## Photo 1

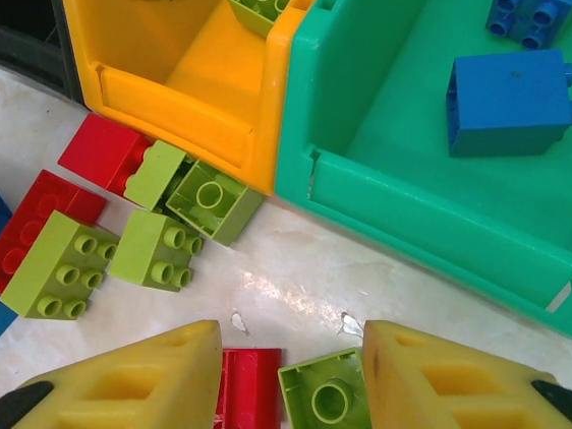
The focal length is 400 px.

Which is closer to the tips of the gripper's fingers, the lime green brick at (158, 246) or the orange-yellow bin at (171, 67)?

The lime green brick.

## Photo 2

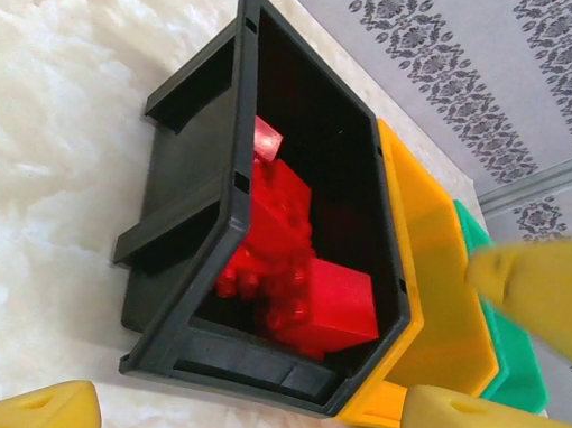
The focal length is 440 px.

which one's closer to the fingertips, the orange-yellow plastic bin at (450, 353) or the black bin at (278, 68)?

The black bin.

